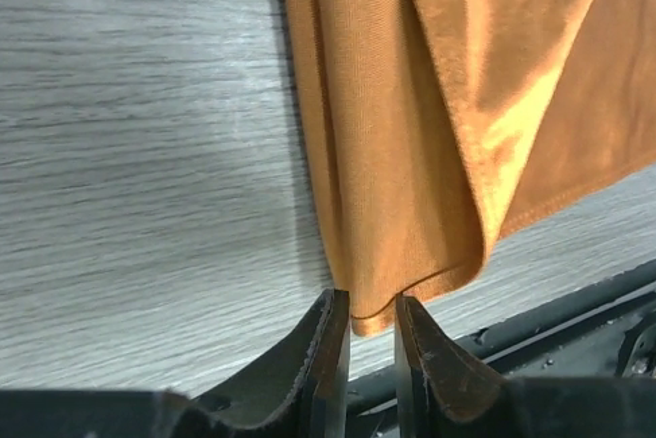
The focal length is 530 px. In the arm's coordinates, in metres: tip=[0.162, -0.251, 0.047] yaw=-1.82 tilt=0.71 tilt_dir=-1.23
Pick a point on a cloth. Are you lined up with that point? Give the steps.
Cloth: at (495, 65)
Going straight down, the gripper lands at: (306, 252)
Offset right in the picture ~ 0.063 m
Offset up in the picture ~ 0.055 m
Picture right, in the arm's axes = (cos(yaw), sin(yaw)) = (cos(-1.82), sin(-1.82)) = (-0.247, -0.969)
Picture up, in the arm's axes = (-sin(yaw), cos(yaw)) = (0.969, -0.247)
Move = offset right * picture right + offset up * picture up = 0.063 * (-0.247, -0.969) + 0.055 * (0.969, -0.247) = (0.038, -0.075) m
New position = tip + move = (0.162, -0.251) + (0.038, -0.075) = (0.200, -0.326) m
Length of the move = sqrt(0.038**2 + (-0.075)**2) = 0.084 m
Lined up (within 0.02 m)? 0.084 >= 0.02, so no
